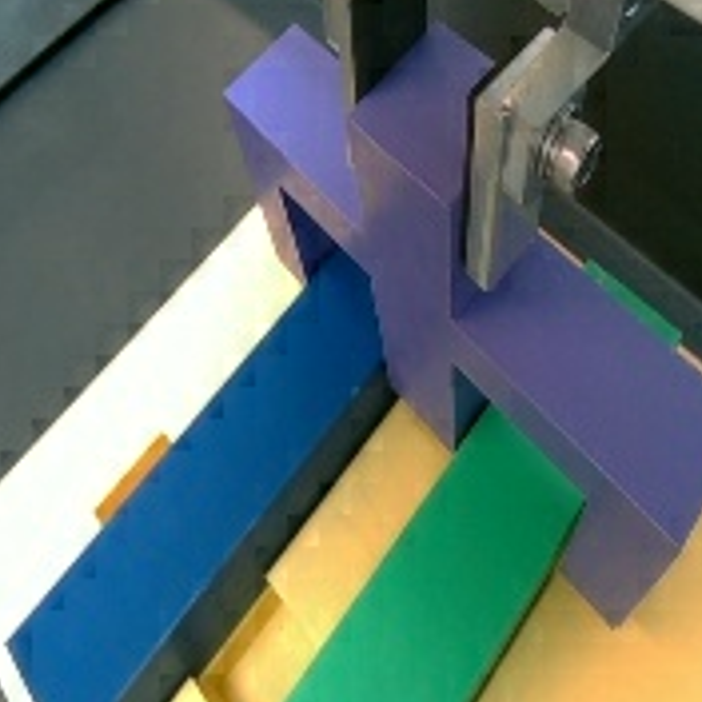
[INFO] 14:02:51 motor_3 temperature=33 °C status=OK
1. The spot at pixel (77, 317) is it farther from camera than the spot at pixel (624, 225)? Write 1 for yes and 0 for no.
1
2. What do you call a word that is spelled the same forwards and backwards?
A word that reads the same both ways is called a palindrome.
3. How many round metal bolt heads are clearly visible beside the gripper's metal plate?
Just one.
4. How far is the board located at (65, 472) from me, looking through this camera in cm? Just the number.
24.8
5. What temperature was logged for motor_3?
33 °C.
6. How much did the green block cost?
I can't tell the price of the green block from a photo.
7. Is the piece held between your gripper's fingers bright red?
No, it's purple.
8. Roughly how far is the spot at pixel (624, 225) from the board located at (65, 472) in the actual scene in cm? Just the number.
26.3
